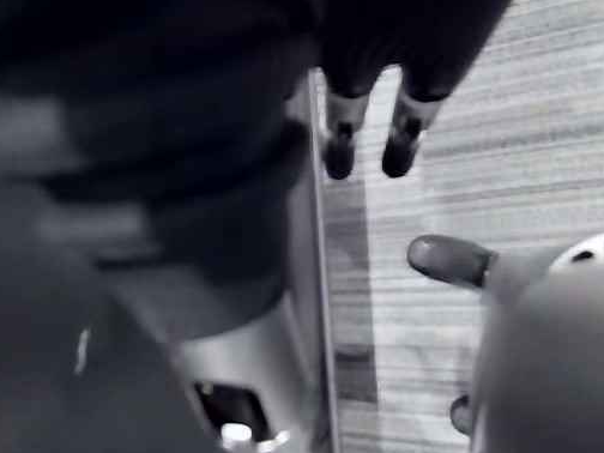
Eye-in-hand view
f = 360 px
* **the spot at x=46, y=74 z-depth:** 3.8cm.
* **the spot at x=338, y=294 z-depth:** 61.1cm.
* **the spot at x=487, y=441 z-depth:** 12.8cm.
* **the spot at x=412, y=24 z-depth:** 8.5cm.
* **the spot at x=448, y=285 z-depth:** 54.3cm.
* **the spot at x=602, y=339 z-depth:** 11.4cm.
